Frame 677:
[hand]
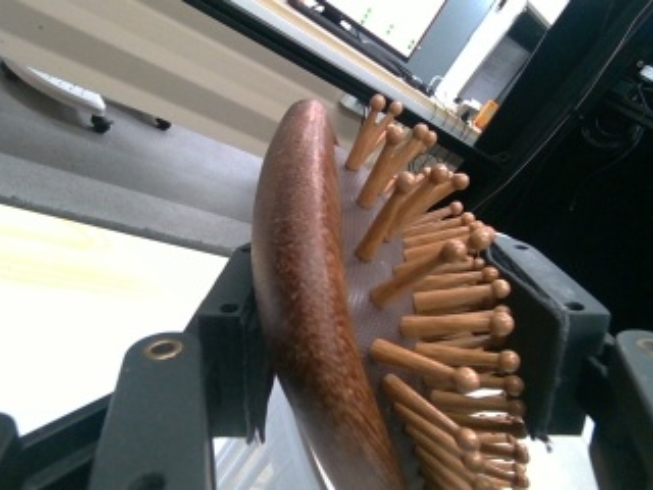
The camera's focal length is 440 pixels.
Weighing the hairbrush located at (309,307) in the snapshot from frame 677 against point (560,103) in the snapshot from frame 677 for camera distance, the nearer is the hairbrush located at (309,307) in the snapshot from frame 677.
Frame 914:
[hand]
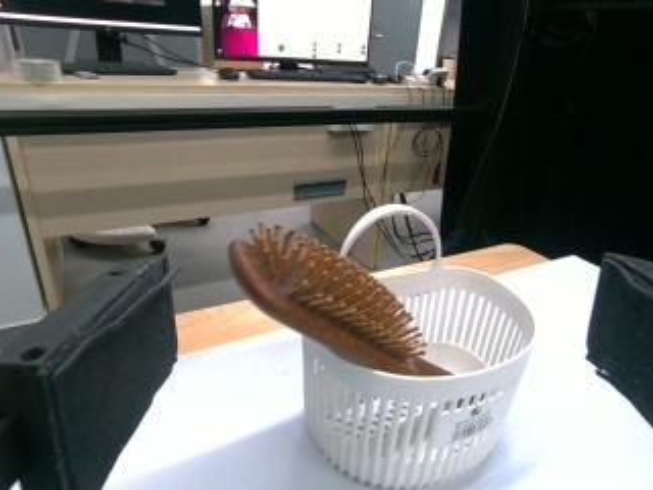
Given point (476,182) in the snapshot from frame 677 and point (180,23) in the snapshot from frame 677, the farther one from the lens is point (476,182) in the snapshot from frame 677.
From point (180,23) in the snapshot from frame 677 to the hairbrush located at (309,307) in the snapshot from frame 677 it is 1.2 m.
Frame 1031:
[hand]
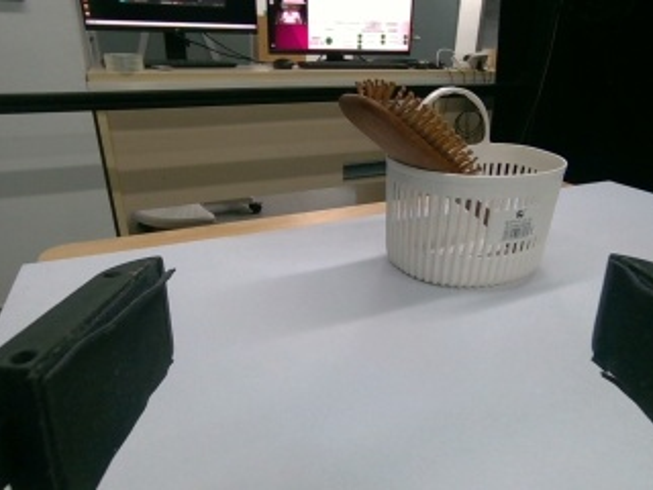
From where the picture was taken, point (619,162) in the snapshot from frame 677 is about 1.2 m away.
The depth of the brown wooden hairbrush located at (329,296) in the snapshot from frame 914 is 0.2 m.
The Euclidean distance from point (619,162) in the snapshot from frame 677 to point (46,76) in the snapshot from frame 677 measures 1.8 m.
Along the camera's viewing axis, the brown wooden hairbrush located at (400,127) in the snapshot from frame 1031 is 0.3 m out.
